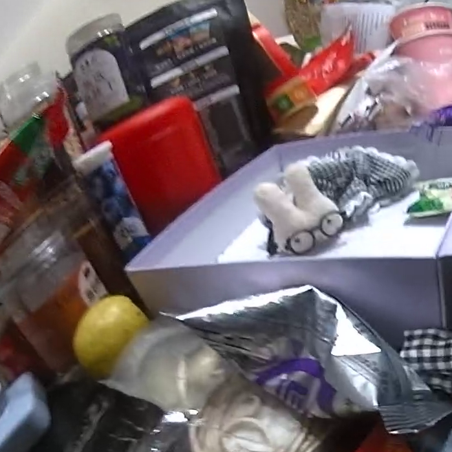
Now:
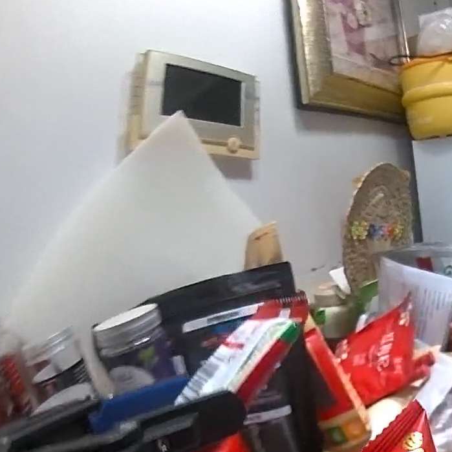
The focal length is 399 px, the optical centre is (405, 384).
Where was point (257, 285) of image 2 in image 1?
[208, 0]
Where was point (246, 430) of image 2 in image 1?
[196, 114]
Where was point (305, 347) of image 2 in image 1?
[251, 36]
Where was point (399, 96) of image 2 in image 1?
out of view
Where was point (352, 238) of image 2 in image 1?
out of view
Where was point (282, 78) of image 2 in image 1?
out of view
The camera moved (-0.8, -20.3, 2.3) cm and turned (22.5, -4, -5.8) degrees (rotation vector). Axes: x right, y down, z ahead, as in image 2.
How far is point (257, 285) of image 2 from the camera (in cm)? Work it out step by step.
In image 1: (208, 0)
Lens distortion: too large to triangulate
Depth by eye ≈ 34.5 cm
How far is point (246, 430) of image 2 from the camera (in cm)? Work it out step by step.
In image 1: (196, 114)
Lens distortion: too large to triangulate
Depth by eye ≈ 37.1 cm
